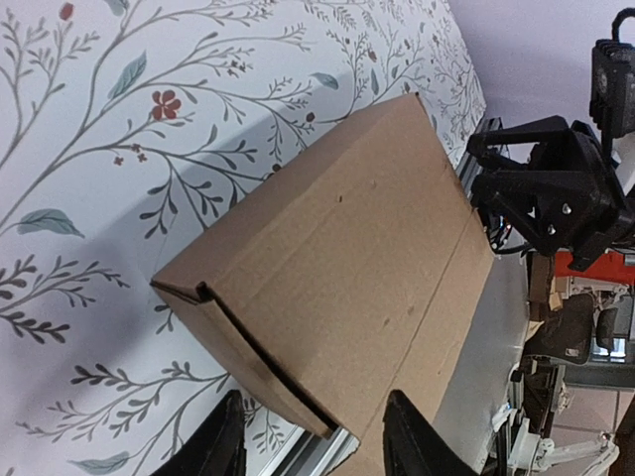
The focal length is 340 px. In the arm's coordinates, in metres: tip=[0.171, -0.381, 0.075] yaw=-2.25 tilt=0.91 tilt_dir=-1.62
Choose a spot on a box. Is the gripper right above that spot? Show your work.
Box: pixel (331, 292)
Going straight down, the gripper lands at: (266, 386)
Error right in the picture ~ 0.027 m
Error up in the picture ~ 0.032 m
Picture right, in the arm's axes = (cos(yaw), sin(yaw)) = (cos(-2.25), sin(-2.25)) = (-0.628, -0.778)
Picture up, in the arm's axes = (-sin(yaw), cos(yaw)) = (0.778, -0.628)
Move = error right * picture right + error up * picture up = 0.027 * (-0.628, -0.778) + 0.032 * (0.778, -0.628) = (0.008, -0.041) m
Goal = tip + move = (0.171, -0.381) + (0.008, -0.041) = (0.179, -0.422) m
Distance to move = sqrt(0.008**2 + (-0.041)**2) = 0.042 m
Lined up (within 0.02 m)? 0.042 >= 0.02, so no
